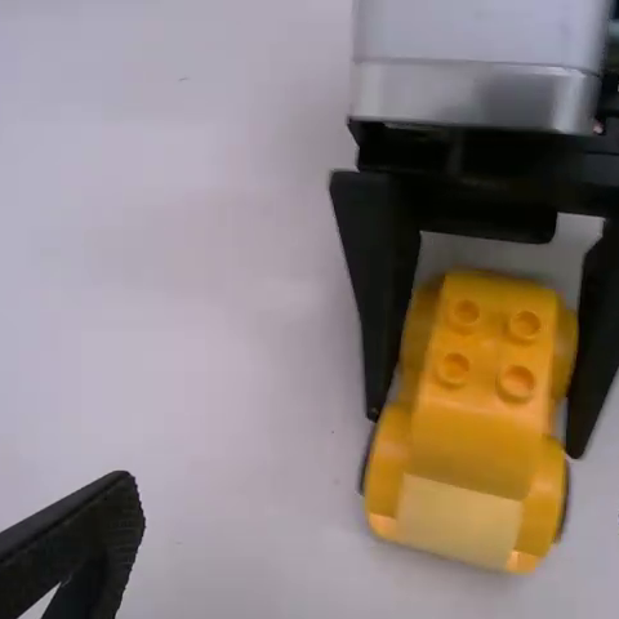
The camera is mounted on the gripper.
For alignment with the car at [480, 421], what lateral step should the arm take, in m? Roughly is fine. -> 0.03 m right
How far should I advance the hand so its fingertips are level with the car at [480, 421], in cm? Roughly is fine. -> 4 cm
